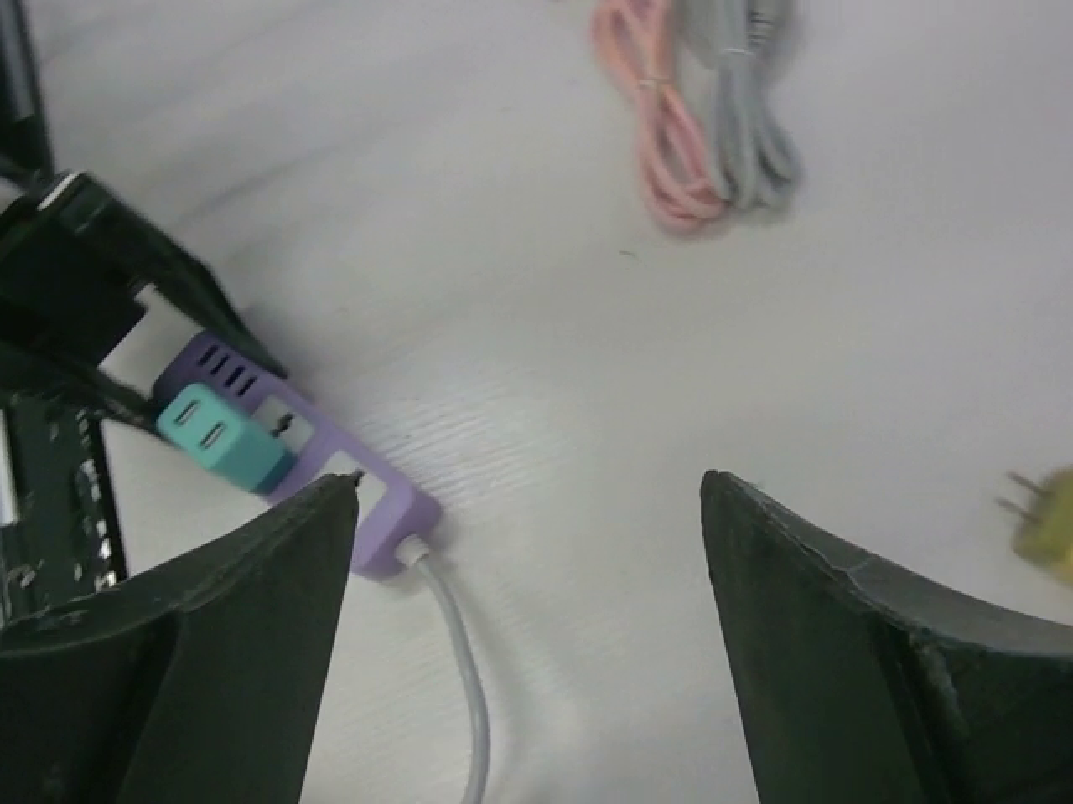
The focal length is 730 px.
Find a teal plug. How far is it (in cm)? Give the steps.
Pixel: (203, 426)
Edges: (171, 403), (280, 480)
Apparent span = √((280 - 171)² + (480 - 403)²) = 133 px
Actual span ≈ 5.7 cm
Depth = focal length × actual span / apparent span = 730 × 5.7 / 133 = 31.3 cm
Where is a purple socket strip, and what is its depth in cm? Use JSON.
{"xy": [401, 511], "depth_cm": 32.1}
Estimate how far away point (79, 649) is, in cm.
6.2
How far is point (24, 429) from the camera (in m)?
0.408
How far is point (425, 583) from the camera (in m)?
0.348
